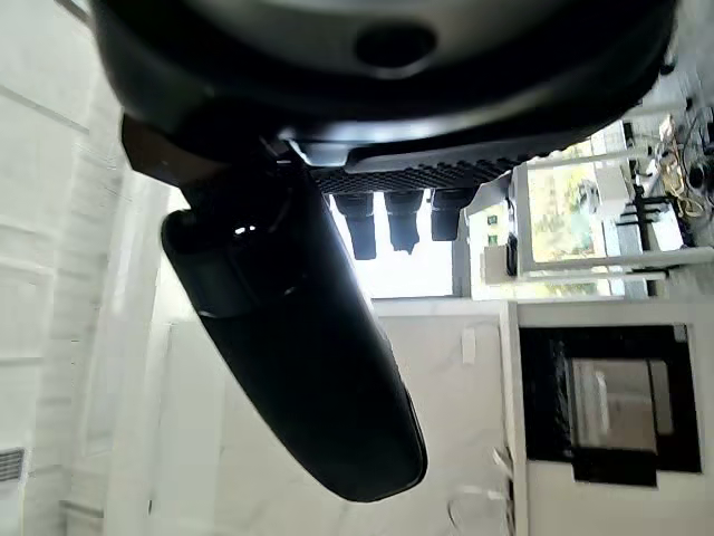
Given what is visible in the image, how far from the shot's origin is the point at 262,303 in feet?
0.21

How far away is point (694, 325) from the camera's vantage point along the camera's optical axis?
121.5 centimetres

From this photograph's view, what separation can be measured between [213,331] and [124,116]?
0.132 feet

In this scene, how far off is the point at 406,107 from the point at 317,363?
51mm

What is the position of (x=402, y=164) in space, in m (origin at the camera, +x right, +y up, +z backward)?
(0.010, 0.024, -0.070)

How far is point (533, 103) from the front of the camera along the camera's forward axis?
51 millimetres

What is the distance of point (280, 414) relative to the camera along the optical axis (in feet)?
0.25

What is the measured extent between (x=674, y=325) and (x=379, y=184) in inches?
65.19

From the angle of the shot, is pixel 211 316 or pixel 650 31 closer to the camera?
pixel 650 31

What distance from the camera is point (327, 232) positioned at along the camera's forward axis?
0.07 m

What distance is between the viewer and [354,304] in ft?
0.23

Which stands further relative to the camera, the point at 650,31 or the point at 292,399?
the point at 292,399

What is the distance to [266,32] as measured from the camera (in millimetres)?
45

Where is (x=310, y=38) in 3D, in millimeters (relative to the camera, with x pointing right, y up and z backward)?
(-6, 33, -46)

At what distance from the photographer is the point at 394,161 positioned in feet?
0.22

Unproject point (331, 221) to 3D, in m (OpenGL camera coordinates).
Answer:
(-0.005, 0.012, -0.071)

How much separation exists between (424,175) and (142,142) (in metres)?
0.06

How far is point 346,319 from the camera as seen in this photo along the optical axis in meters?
0.07

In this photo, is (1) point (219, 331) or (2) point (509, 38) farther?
(1) point (219, 331)

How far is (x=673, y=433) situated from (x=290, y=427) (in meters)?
1.68
